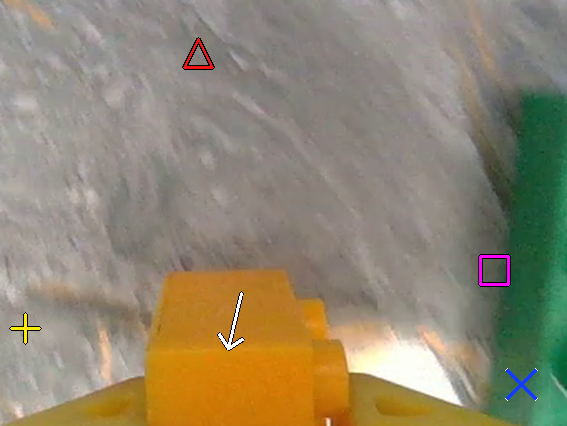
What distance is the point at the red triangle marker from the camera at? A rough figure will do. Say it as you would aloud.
one hundred four millimetres
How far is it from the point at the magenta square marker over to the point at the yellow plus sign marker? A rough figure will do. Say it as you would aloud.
eighty-three millimetres
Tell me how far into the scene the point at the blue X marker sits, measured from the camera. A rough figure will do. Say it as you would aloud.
one hundred six millimetres
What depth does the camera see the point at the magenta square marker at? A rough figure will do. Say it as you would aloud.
one hundred fourteen millimetres
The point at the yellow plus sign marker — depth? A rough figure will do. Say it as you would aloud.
one hundred fifteen millimetres
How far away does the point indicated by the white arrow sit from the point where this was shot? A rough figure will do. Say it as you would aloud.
seventy-four millimetres
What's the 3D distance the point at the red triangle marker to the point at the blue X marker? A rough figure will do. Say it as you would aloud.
seventy-three millimetres
